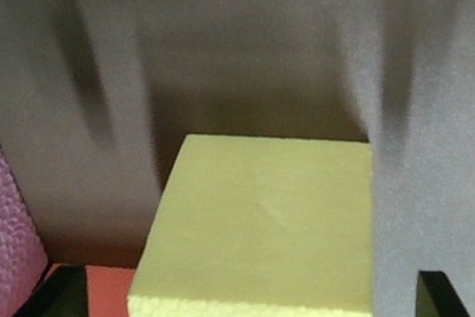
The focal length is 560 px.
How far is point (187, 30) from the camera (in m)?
0.162
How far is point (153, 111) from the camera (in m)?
0.178
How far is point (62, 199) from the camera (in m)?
0.203
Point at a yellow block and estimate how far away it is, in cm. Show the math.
Location: (252, 287)
Edges: (134, 281), (370, 281)
Size in the image = 370 − 134 = 236 px
Physical size ≈ 5.5 cm
Depth = focal length × physical size / size in the image = 560 × 5.5 / 236 = 13.1 cm
